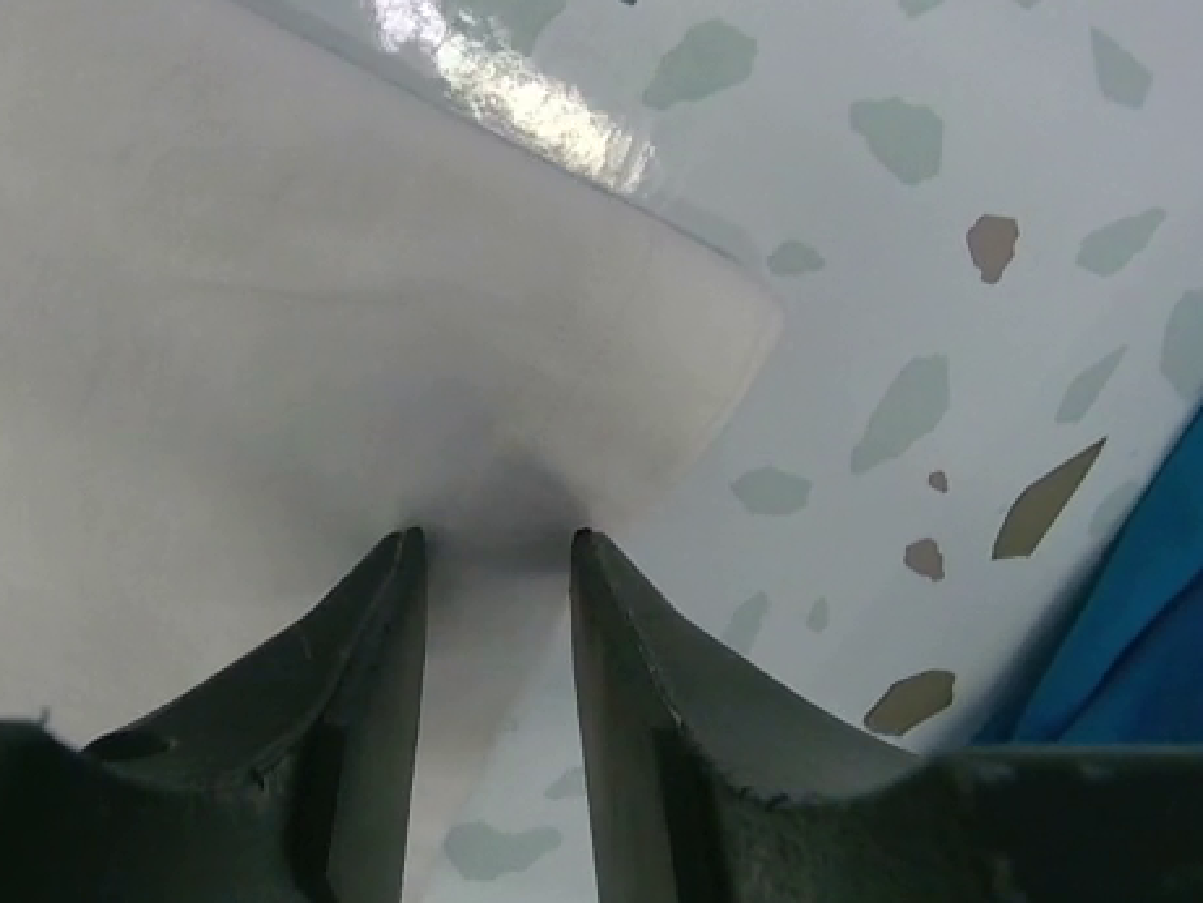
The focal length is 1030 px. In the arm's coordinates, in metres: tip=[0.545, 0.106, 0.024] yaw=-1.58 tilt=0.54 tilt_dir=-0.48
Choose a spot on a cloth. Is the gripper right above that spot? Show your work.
Cloth: pixel (1193, 632)
Spot straight below the gripper: (483, 531)
Error right in the image ≈ 0.121 m
Error up in the image ≈ -0.026 m
Image right, in the arm's axes = (cos(yaw), sin(yaw)) = (cos(-1.58), sin(-1.58)) = (-0.009, -1.000)
Image up, in the arm's axes = (-sin(yaw), cos(yaw)) = (1.000, -0.009)
Move = error right * image right + error up * image up = 0.121 * (-0.009, -1.000) + (-0.026) * (1.000, -0.009) = (-0.027, -0.121) m
Target = tip + move = (0.545, 0.106) + (-0.027, -0.121) = (0.518, -0.015) m
Distance to move = sqrt((-0.027)^2 + (-0.121)^2) = 0.124 m
Lined up (within 0.02 m)? 0.124 >= 0.02, so no
